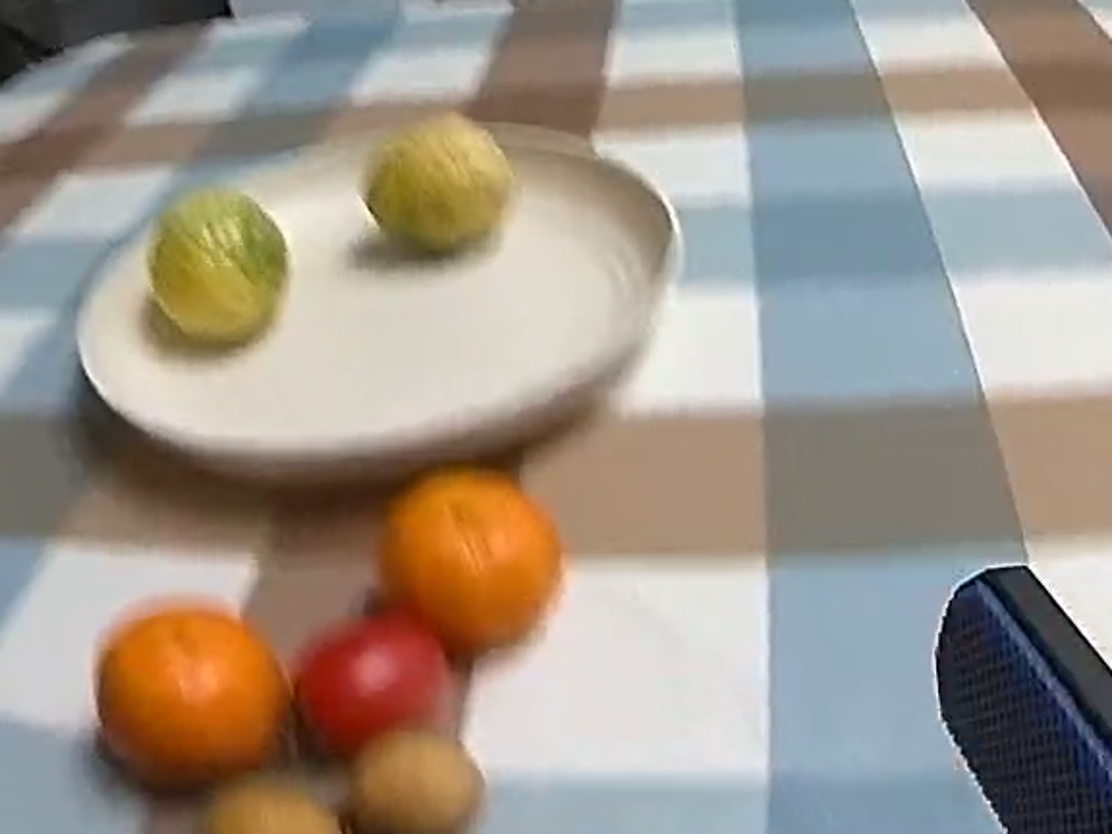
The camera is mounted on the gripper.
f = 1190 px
Is the width of the wrinkled yellow fruit near (444, 184) under 2.6 inches? Return a boolean.
true
Starting from the wrinkled yellow fruit near (444, 184), which way in the image do you go to reach the cream plate near (390, 360): up or down?
down
